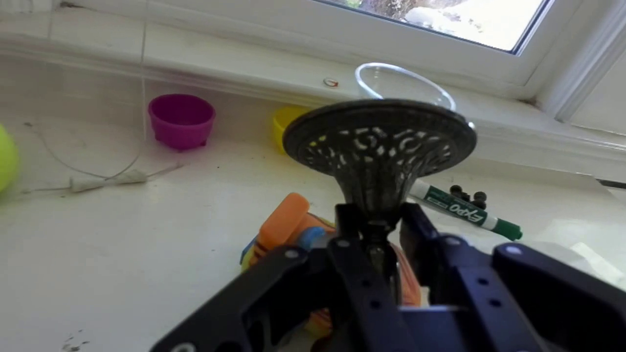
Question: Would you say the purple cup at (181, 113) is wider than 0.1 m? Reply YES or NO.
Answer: NO

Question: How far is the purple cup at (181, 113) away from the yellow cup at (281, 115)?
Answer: My estimate is 0.103 m.

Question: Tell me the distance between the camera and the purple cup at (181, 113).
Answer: 0.366 m, roughly.

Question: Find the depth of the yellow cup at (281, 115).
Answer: Maybe 0.392 m.

